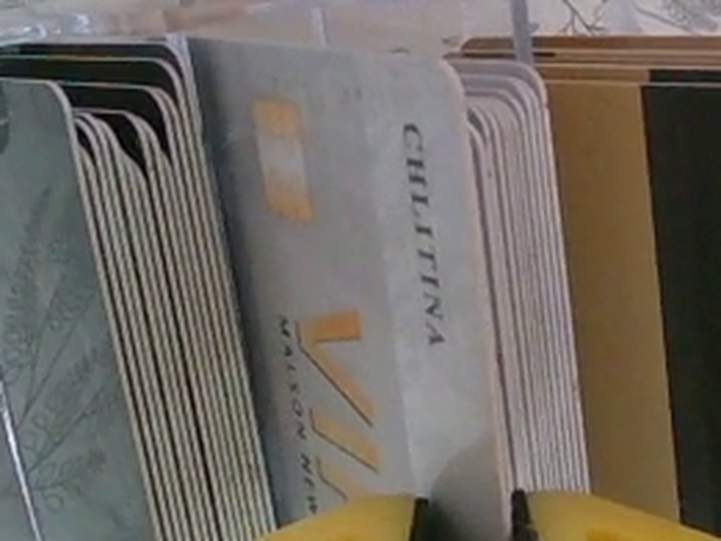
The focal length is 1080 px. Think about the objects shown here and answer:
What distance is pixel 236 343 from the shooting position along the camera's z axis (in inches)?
4.30

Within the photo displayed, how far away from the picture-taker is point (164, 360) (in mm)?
105

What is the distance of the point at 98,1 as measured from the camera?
15.2 centimetres

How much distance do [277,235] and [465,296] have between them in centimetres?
2.5

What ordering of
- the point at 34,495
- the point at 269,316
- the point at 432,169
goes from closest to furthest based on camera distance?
the point at 432,169 → the point at 269,316 → the point at 34,495

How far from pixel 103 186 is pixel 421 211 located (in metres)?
0.03

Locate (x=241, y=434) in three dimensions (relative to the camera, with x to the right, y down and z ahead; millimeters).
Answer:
(-12, 16, 112)

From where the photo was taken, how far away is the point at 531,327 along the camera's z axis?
0.09m

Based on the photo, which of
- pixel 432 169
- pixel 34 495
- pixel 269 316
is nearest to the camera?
pixel 432 169

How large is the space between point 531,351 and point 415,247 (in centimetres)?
1.3

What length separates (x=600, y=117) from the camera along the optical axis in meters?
0.11

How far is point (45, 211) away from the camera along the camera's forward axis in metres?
0.10

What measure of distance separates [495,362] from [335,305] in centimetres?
1.8

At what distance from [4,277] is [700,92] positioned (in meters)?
0.07

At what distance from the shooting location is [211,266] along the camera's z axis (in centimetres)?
10.6

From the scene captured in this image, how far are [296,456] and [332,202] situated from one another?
3.0 cm

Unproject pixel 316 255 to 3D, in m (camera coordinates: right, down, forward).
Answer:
(-0.004, -0.001, 0.095)

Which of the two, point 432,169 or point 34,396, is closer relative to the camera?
point 432,169

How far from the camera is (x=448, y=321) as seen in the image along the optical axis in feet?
0.27

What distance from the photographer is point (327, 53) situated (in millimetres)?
86

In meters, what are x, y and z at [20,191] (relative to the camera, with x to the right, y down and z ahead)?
(-0.033, -0.008, 0.108)

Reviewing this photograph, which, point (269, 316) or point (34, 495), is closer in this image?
point (269, 316)
